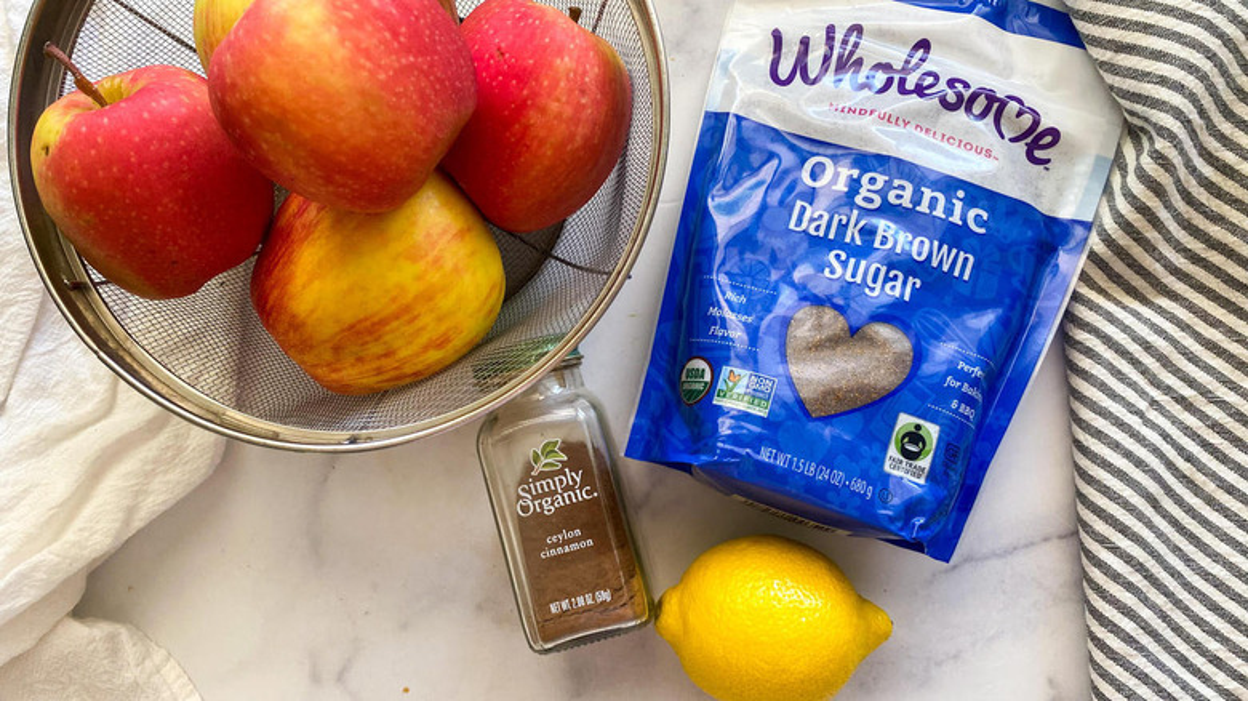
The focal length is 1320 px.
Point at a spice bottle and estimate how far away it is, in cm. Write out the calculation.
Location: (560, 514)
Edge pixels: (538, 383), (586, 642)
Apparent span = √((586 − 538)² + (642 − 383)²) = 263 px
Real span ≈ 9.8 cm
Distance from the camera = focal length × real span / apparent span = 1320 × 9.8 / 263 = 49.2 cm
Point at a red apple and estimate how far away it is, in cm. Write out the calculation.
Location: (380, 287)
Edge pixels: (255, 306), (501, 268)
Apparent span = √((501 − 255)² + (306 − 268)²) = 249 px
Real span ≈ 7.9 cm
Distance from the camera = focal length × real span / apparent span = 1320 × 7.9 / 249 = 41.9 cm
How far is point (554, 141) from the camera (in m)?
0.414
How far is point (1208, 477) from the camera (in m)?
0.494
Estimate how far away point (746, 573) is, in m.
0.468
